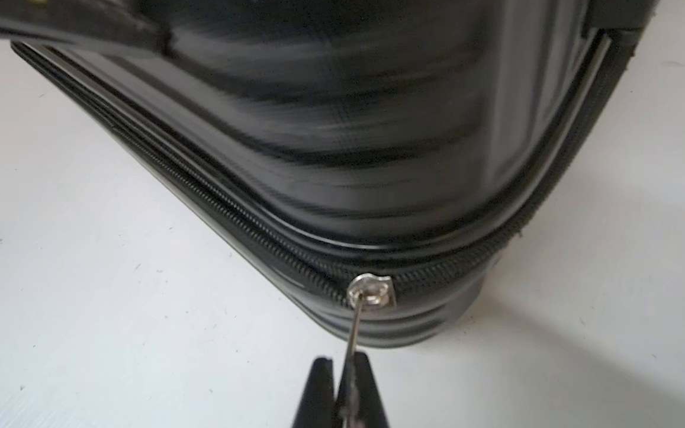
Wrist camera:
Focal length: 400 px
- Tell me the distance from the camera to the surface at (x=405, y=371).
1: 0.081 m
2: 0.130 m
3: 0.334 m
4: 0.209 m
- 4: 0.209 m
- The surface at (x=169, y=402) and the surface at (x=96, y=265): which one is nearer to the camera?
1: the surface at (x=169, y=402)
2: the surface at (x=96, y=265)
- 1: the surface at (x=169, y=402)
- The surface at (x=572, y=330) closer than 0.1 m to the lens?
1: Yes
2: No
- 2: No
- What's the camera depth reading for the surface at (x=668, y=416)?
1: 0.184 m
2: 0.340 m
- 1: 0.184 m
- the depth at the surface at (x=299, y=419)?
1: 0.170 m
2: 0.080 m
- 2: 0.080 m
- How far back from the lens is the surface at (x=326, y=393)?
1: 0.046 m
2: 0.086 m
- 2: 0.086 m
